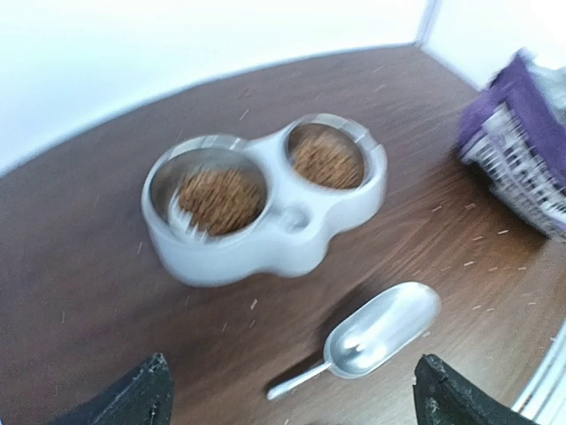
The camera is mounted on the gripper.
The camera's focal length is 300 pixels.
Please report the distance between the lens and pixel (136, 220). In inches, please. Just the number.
13.5
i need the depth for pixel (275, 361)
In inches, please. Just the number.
10.8
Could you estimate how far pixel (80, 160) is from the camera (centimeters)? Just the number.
39.1
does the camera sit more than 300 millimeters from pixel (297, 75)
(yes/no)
yes
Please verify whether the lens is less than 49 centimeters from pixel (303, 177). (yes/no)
yes
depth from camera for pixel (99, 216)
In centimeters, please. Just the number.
34.1
